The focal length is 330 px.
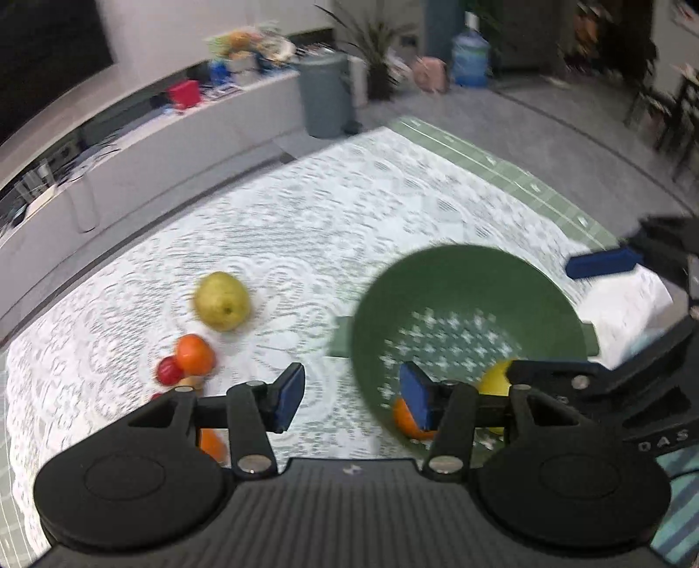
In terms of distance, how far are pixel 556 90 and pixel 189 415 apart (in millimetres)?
3271

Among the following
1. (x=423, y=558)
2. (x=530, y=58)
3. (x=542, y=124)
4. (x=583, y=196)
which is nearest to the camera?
(x=423, y=558)

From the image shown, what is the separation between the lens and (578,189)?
113.5 centimetres

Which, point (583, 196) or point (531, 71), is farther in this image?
point (531, 71)

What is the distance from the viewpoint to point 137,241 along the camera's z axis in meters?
1.140

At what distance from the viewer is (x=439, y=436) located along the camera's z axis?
72mm

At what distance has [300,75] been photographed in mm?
1254

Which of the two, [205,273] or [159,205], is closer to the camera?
[205,273]

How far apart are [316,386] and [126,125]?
1.764m

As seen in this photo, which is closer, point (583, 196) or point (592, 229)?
point (592, 229)

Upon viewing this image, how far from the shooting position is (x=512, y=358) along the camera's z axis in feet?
0.979

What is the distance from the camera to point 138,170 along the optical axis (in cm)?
117.8

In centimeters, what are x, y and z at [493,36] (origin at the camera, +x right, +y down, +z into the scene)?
(108.2, -194.4, 172.7)

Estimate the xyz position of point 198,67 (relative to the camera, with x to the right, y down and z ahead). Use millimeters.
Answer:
(-792, -1161, 1258)

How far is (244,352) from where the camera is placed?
0.332 metres

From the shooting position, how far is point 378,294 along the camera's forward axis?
10.87 inches

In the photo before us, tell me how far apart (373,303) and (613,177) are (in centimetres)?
173.7

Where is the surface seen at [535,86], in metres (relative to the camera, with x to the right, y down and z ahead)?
(1.575, -1.752, 2.045)

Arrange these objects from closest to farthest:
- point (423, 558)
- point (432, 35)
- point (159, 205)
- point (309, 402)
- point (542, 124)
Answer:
1. point (423, 558)
2. point (309, 402)
3. point (159, 205)
4. point (542, 124)
5. point (432, 35)

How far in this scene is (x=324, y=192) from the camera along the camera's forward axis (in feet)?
1.610

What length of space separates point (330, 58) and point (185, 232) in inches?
47.16

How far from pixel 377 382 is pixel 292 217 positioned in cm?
28.0

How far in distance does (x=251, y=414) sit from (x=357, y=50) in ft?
6.803
